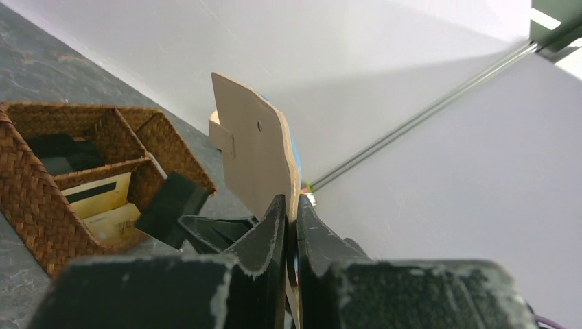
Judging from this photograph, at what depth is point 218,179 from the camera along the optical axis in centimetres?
72.4

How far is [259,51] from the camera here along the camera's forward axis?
27.76 inches

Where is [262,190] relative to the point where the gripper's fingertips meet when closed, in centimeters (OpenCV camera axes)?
(-1.9, -0.3, 3.6)

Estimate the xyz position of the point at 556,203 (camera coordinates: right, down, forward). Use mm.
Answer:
(660, 98, 743)

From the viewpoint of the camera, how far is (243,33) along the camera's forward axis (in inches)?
26.06

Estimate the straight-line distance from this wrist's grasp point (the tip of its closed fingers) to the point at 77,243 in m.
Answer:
0.274

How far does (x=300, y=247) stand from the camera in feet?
0.283

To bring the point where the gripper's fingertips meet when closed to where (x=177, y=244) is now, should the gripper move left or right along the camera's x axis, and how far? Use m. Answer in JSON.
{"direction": "left", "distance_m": 0.126}

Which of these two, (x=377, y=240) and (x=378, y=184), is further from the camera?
(x=378, y=184)

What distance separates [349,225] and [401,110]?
1.407 ft

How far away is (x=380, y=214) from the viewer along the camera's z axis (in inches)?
38.66

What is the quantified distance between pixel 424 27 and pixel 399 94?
0.706 feet

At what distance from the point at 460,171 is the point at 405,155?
0.180 metres

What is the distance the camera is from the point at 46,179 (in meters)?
0.292

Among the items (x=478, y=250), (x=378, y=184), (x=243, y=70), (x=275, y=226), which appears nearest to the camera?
(x=275, y=226)

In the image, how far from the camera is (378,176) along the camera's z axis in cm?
104.6

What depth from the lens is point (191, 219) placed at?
0.331 metres

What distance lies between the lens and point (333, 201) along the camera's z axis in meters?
1.102

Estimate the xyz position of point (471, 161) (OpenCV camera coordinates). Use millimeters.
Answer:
(535, -12, 895)

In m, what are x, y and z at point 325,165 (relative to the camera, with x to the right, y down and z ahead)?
(0.111, 0.000, 1.109)

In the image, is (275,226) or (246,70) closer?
(275,226)

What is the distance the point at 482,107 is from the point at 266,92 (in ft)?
2.274

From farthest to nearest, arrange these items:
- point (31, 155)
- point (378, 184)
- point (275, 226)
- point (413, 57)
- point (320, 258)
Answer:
1. point (378, 184)
2. point (413, 57)
3. point (31, 155)
4. point (275, 226)
5. point (320, 258)

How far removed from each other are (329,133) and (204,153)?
0.425 meters

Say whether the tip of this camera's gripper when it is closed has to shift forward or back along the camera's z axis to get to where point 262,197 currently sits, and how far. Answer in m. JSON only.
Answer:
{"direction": "forward", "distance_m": 0.037}

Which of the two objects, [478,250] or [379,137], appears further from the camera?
[379,137]

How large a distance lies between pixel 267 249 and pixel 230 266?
5.0 cm
